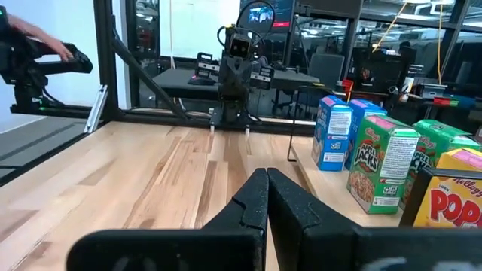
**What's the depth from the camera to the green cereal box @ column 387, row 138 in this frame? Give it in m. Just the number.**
0.303

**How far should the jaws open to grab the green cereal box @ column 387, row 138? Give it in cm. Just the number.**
7.7

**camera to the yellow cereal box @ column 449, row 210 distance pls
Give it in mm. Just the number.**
235

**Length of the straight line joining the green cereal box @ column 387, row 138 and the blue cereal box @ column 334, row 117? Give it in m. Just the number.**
0.125

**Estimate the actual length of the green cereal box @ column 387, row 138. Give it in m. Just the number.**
0.133

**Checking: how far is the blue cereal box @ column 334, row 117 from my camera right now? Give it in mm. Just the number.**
421

